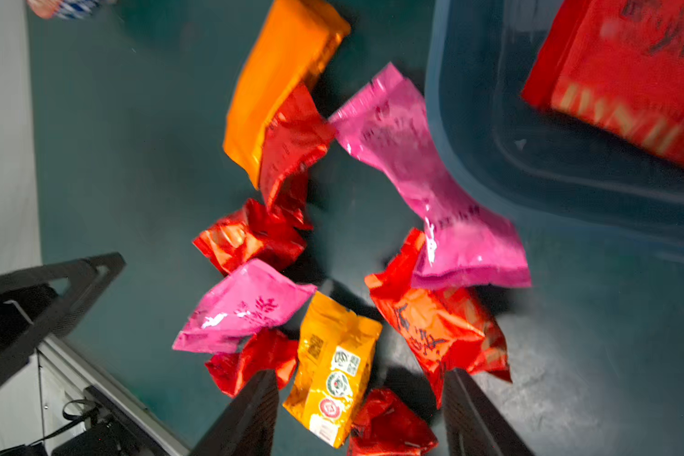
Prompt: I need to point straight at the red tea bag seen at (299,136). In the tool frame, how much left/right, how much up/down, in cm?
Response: 2.9 cm left; 4.5 cm up

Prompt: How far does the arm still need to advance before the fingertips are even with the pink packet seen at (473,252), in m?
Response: 0.064 m

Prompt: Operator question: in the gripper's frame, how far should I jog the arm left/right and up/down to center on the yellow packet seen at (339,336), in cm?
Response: 0.4 cm left; 7.0 cm down

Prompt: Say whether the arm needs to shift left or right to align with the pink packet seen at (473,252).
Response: right

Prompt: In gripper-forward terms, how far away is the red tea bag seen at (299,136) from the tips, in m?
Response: 0.133 m

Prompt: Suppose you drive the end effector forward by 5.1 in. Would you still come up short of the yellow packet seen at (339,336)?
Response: no

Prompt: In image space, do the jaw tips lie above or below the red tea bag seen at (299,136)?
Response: below

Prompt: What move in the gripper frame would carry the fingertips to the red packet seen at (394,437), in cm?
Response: 3.0 cm right; 10.6 cm down; 5.0 cm forward

